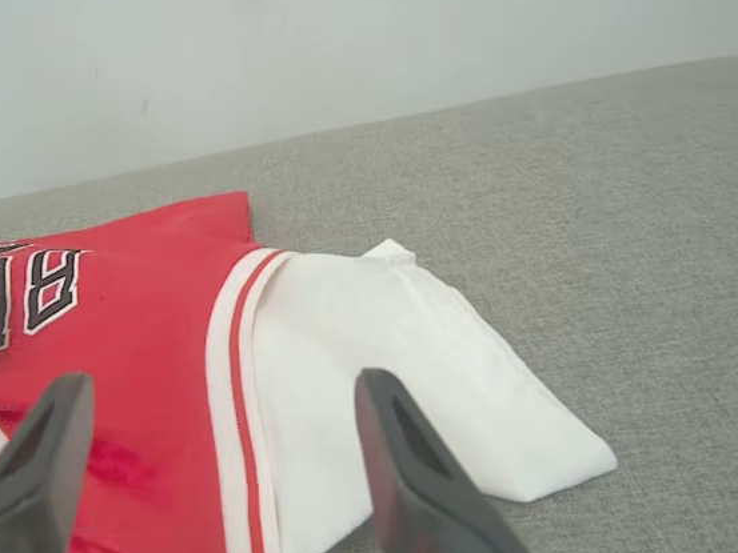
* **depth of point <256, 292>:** 25.9 centimeters
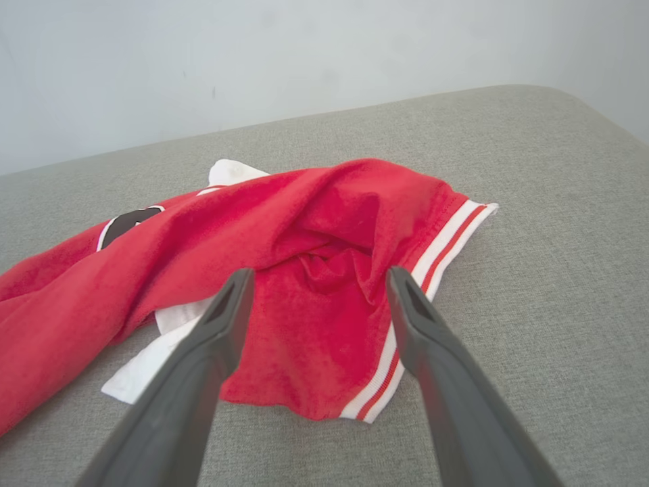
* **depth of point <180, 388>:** 6.6 centimeters
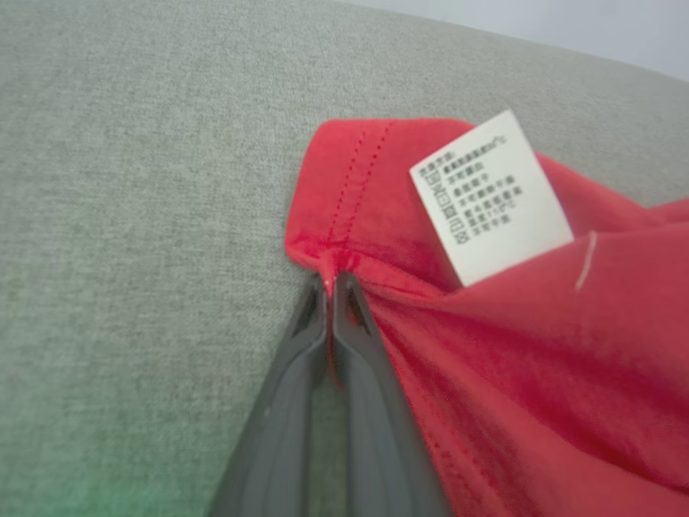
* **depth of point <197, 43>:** 14.2 centimeters
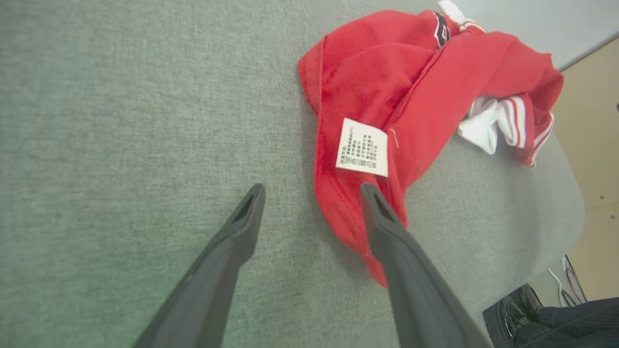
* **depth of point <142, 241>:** 9.3 centimeters
